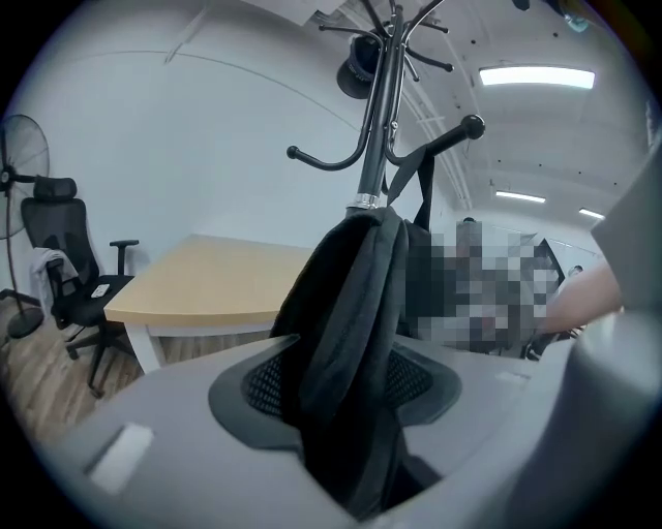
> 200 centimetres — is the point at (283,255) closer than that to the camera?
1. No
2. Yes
2.
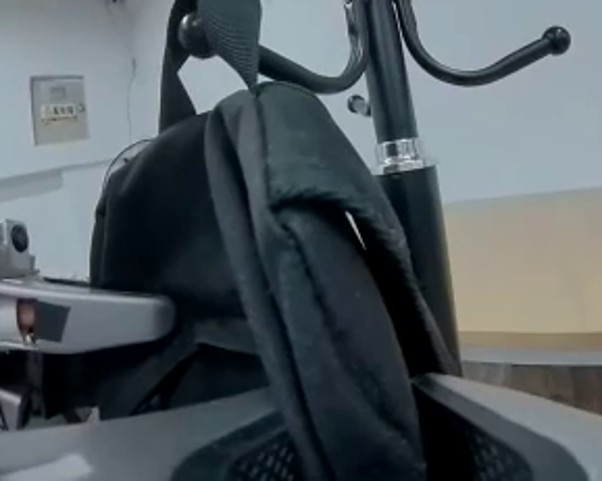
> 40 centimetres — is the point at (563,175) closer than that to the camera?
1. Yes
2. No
2.
